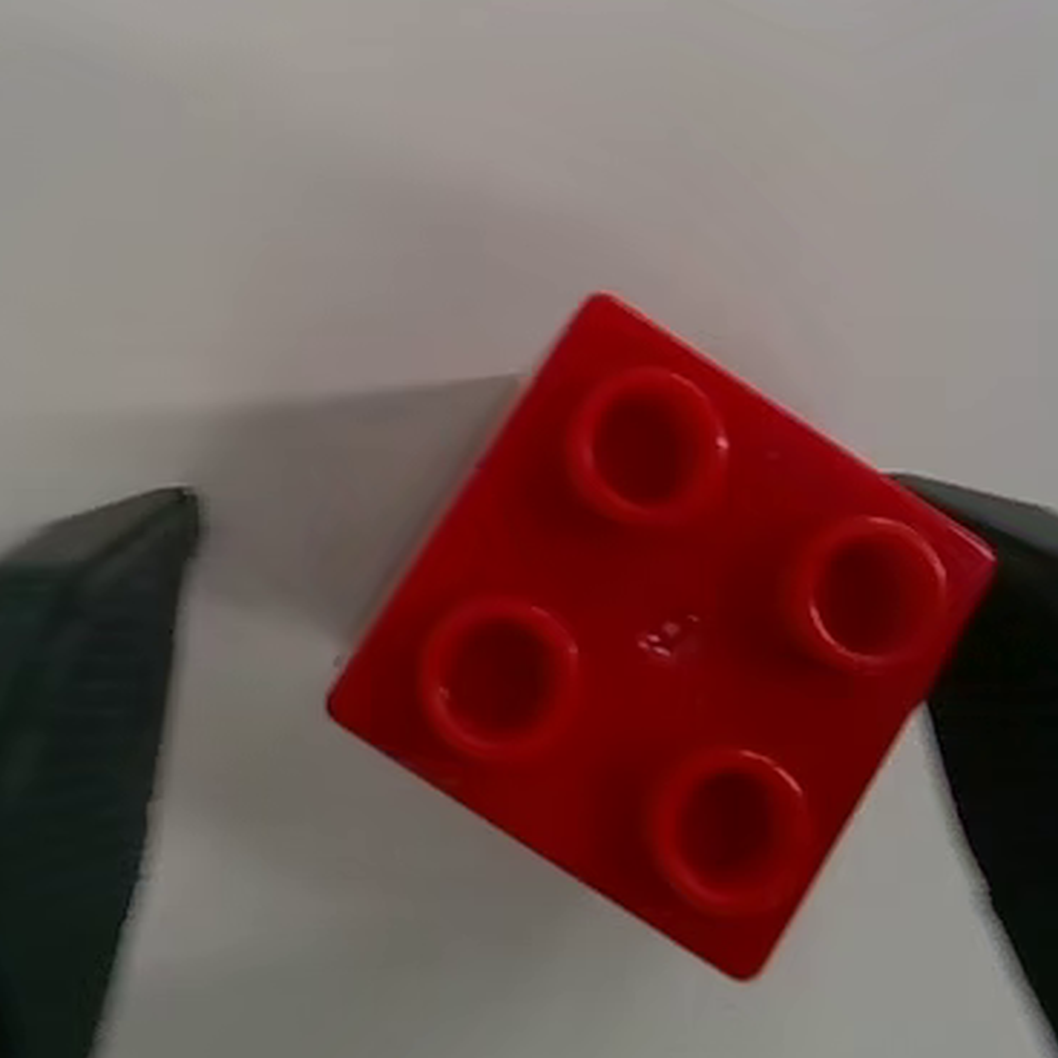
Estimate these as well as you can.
Wider than 2 cm? I mean the red block near 668,628.
Answer:
yes
